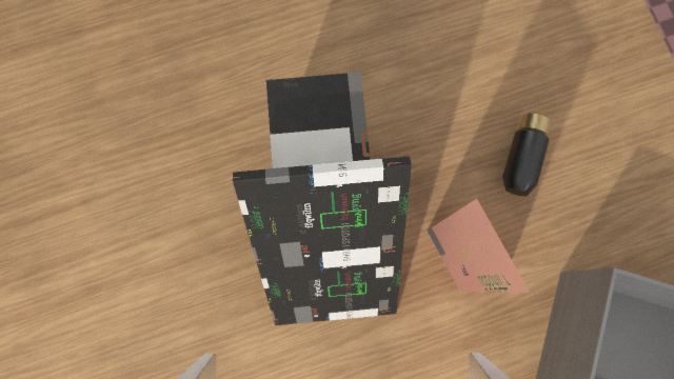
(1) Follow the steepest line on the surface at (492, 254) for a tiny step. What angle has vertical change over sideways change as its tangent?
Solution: 90°.
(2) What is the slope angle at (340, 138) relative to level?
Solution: 0°.
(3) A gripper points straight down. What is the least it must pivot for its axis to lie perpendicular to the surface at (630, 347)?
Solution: 0°.
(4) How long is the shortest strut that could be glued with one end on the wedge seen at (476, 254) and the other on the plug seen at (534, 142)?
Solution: 0.8 inches.
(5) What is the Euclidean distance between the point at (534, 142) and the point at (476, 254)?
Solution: 3.9 inches.
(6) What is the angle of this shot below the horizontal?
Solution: 80°.
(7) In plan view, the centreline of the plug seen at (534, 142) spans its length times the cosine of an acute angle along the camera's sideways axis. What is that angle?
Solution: 72°.
